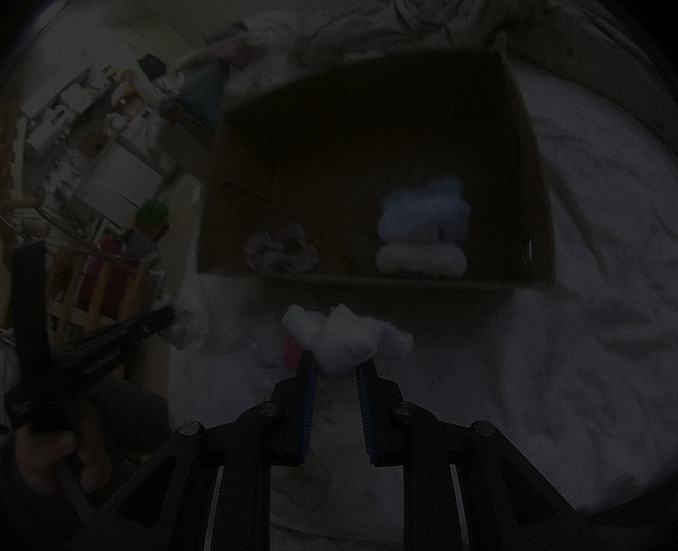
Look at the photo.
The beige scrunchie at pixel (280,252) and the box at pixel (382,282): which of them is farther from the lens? Farther: the beige scrunchie
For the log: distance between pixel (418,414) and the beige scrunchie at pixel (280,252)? Best guess: 23.2 centimetres.
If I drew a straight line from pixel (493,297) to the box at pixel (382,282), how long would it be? approx 11.8 centimetres
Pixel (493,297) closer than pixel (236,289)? yes
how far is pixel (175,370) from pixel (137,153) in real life Looks like 280.3 centimetres.
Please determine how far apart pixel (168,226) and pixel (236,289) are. Around 184.1 centimetres, point to point.
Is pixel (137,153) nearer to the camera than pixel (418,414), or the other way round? That would be pixel (418,414).
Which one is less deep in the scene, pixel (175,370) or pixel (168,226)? Pixel (175,370) is in front.
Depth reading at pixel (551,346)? Depth: 15.5 centimetres.
